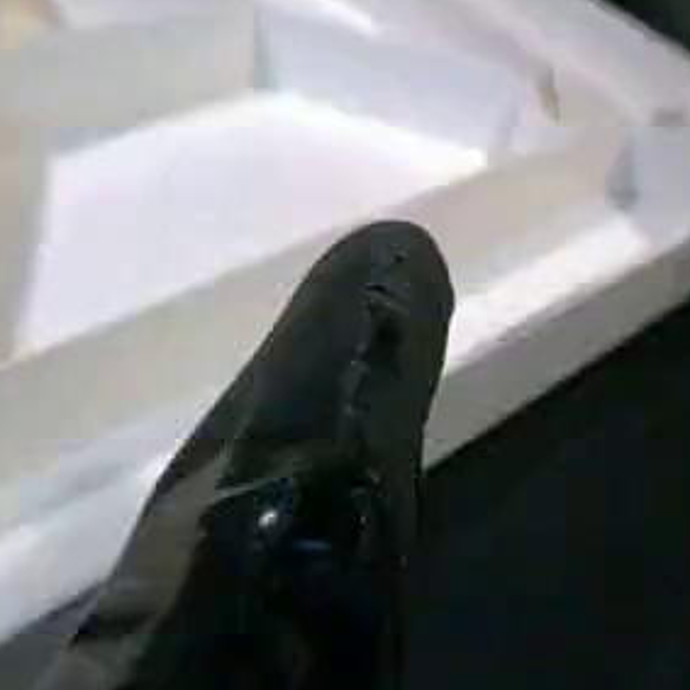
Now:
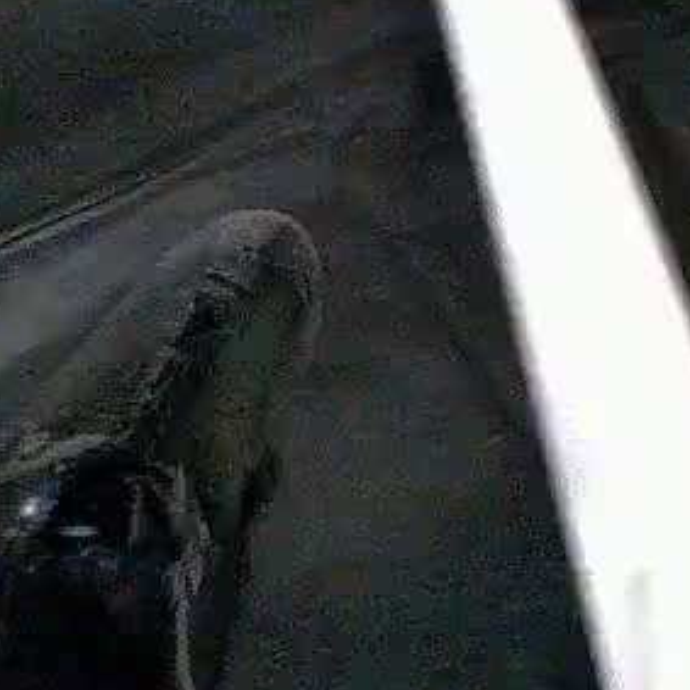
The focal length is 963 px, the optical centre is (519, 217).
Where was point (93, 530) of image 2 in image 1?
on the gripper
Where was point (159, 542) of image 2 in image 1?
on the gripper
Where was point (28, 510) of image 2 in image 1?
on the gripper
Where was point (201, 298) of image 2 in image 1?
on the gripper
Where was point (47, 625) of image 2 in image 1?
on the gripper
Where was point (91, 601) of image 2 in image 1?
on the gripper
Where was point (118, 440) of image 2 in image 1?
on the gripper
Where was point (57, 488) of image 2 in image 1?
on the gripper
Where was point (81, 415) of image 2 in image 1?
on the gripper
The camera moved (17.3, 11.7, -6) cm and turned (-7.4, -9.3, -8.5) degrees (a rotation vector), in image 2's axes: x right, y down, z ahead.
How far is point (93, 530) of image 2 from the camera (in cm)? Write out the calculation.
In image 1: it moves with the camera, so can't triangulate
Estimated depth ≈ 6.4 cm
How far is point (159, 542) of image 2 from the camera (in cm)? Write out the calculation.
In image 1: it moves with the camera, so can't triangulate
Estimated depth ≈ 6.9 cm
